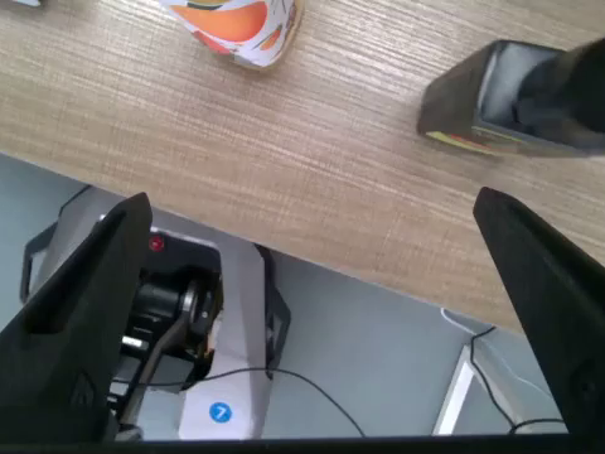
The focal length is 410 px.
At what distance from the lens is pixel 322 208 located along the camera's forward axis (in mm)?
279

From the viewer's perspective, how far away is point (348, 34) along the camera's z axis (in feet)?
0.855

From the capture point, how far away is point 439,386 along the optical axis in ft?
3.190

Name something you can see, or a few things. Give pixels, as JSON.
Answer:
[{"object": "dark capped container", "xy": [519, 93]}]

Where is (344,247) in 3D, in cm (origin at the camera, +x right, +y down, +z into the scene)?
(2.9, 1.4, 28.5)

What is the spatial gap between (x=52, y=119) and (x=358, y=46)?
8.26 inches

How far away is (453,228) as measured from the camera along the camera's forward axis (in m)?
0.281

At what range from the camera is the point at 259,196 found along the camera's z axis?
0.277 m

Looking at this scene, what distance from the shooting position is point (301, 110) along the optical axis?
26.7 centimetres

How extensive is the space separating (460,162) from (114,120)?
231 millimetres

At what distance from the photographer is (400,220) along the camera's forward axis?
280 millimetres

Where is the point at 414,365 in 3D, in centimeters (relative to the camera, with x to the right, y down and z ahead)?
(26.0, 32.4, 98.0)

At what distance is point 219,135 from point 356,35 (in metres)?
0.107

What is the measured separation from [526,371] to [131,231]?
1.083 meters

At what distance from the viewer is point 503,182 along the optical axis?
0.278 metres
